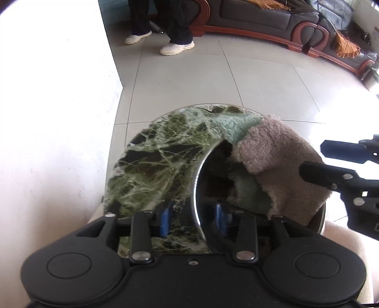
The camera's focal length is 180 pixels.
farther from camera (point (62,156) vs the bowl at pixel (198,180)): Point (62,156)
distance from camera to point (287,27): 102.1 cm
